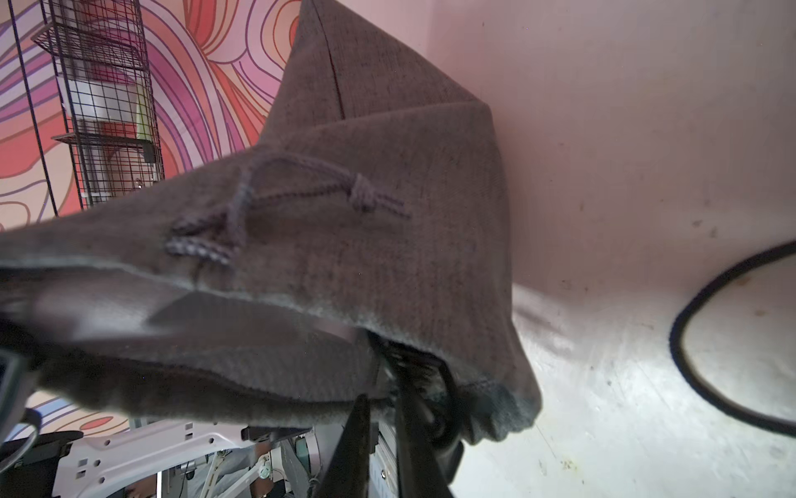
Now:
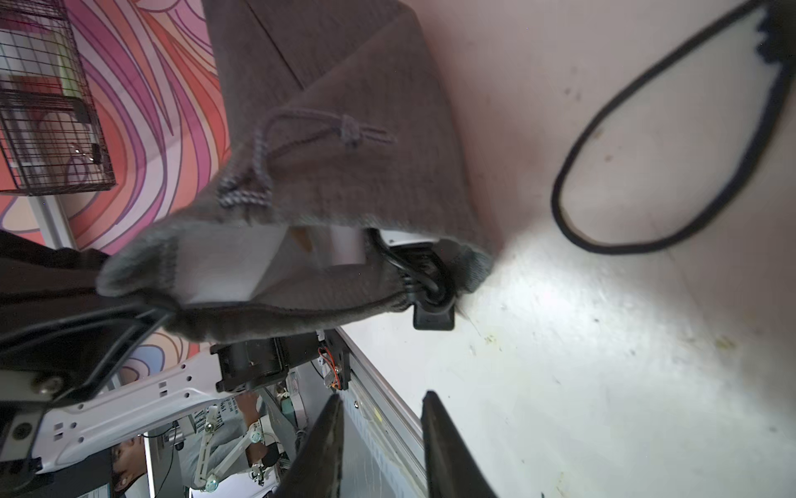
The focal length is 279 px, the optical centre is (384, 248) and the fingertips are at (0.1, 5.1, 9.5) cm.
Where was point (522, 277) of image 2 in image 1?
[620, 409]
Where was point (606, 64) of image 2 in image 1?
[759, 207]
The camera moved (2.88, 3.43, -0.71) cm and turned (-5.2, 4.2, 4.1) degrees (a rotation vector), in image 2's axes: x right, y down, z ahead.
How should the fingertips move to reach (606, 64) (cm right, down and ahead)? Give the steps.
Same point in image 1: (759, 207)
Lens distortion: small
With the camera's turn undone = (759, 207) rotated by (5.2, -4.2, -4.1) degrees = (709, 161)
Shift in x = 709 − 606 = 103 px
Pixels from centre = 709 − 384 = 325 px
Depth = (focal length × move right − pixels from centre × move ahead) ÷ shift = (279 × 2.88 − 325 × (-0.71)) ÷ 103 = (803.52 − (-230.75)) ÷ 103 = 1034.27 ÷ 103 = 10.0 cm
Right of the camera ≈ 8.0 cm
Down from the camera ≈ -6.1 cm
Offset = (right, down, depth) − fingertips = (8.0, -6.1, 10.0) − (0.1, 5.1, 9.5) = (7.9, -11.2, 0.5) cm
Between the fingers? no
